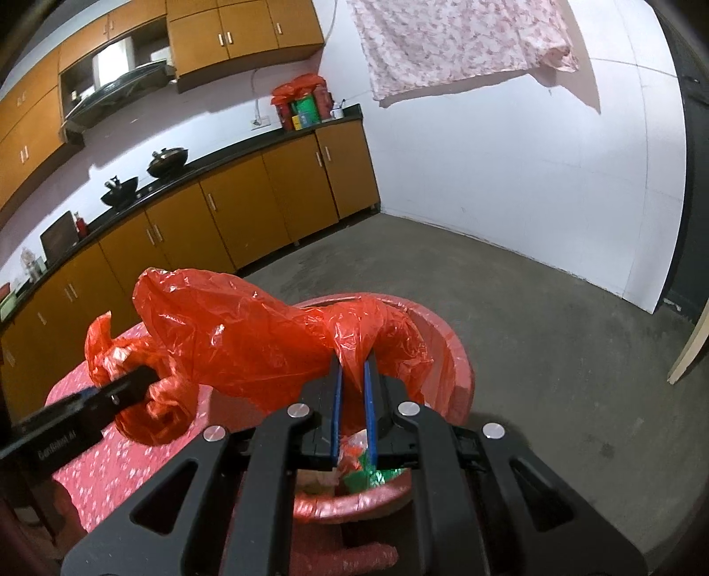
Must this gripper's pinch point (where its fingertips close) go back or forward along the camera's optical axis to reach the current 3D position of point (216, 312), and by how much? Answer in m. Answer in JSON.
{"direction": "back", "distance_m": 0.028}

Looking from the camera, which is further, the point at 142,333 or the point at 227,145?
the point at 227,145

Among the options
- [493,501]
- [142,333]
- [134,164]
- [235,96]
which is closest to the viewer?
[493,501]

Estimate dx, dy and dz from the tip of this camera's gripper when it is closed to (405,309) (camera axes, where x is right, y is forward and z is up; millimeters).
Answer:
(60, 190, 12)

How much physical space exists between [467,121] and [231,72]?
1.766 meters

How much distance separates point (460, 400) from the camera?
7.78 inches

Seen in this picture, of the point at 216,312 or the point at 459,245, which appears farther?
the point at 459,245

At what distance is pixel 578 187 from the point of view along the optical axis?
0.745m

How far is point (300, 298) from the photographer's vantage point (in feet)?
4.443

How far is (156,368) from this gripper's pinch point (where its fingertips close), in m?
0.134

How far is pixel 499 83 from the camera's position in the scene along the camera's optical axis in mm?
780

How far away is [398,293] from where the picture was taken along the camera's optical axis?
1.193 m

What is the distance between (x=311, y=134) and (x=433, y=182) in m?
0.840

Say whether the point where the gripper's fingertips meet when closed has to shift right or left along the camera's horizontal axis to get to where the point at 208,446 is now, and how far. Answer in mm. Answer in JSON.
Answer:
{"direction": "left", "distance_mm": 40}

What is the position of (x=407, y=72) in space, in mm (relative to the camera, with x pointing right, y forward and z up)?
(284, 1099, 1153)

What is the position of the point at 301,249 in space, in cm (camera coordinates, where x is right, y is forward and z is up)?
(-35.8, 184.1, 26.6)

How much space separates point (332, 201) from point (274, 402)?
1847mm

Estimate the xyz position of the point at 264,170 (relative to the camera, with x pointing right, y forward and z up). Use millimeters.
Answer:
(-552, 1514, 729)

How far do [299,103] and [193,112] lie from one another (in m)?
0.842

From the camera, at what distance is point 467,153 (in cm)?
115.4

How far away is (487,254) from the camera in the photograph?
1265mm

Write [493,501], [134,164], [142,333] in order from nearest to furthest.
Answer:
[493,501] → [142,333] → [134,164]

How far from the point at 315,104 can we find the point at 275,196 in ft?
2.874

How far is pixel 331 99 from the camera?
1.797 meters

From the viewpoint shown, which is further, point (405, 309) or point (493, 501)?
point (405, 309)

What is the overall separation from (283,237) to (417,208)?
90.5 centimetres

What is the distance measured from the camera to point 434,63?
0.936 metres
